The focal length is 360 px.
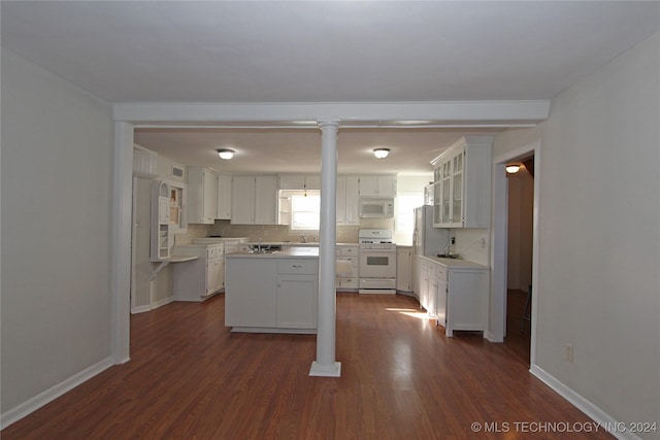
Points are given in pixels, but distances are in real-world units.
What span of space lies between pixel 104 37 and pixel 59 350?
7.38ft

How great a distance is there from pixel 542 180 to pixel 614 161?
835 millimetres

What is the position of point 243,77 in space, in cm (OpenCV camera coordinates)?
(-64, -106, 268)

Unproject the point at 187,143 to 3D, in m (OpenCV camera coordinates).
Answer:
(-1.92, -1.02, 4.83)

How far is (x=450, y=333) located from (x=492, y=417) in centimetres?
182

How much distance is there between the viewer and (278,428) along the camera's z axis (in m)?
2.32

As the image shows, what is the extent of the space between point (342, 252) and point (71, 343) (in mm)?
4711

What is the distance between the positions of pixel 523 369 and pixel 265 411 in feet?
7.79

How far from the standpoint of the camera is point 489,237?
4273mm

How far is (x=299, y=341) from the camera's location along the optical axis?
13.3ft

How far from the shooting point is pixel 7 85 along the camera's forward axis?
2275mm

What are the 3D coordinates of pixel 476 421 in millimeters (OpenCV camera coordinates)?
(987, 1357, 2418)

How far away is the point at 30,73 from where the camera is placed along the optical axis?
2439 mm

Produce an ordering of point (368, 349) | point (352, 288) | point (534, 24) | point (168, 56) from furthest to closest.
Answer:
point (352, 288)
point (368, 349)
point (168, 56)
point (534, 24)

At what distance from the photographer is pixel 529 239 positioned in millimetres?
7230

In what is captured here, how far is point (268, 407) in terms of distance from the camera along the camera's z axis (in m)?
2.57

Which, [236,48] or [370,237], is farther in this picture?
[370,237]

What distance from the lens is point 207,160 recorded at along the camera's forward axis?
6.01 m

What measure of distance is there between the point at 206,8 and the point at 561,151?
278 centimetres

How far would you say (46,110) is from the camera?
2580mm

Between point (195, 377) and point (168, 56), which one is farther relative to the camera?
point (195, 377)

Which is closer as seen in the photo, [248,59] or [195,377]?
[248,59]

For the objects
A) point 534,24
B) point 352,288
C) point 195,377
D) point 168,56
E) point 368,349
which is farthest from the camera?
point 352,288
